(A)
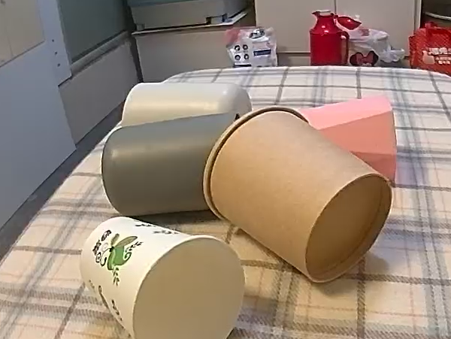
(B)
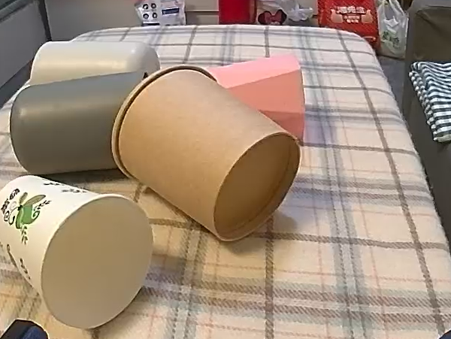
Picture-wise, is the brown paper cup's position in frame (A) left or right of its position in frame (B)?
right
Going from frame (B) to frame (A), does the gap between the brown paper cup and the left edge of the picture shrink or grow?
grow
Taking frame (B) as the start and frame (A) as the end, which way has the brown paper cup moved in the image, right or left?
right
